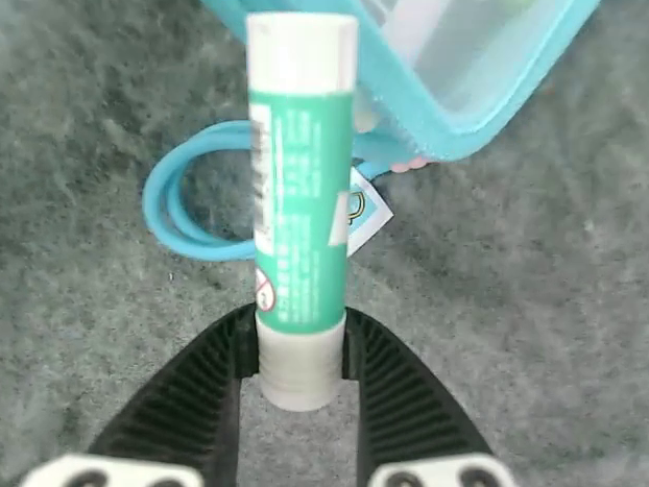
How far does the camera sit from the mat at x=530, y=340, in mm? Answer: Around 193 mm.
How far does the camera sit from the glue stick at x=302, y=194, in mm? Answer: Around 95 mm.
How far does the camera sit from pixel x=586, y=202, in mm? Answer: Around 176 mm.
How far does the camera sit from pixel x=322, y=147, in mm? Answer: Around 91 mm.
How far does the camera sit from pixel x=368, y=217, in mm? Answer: Around 174 mm.
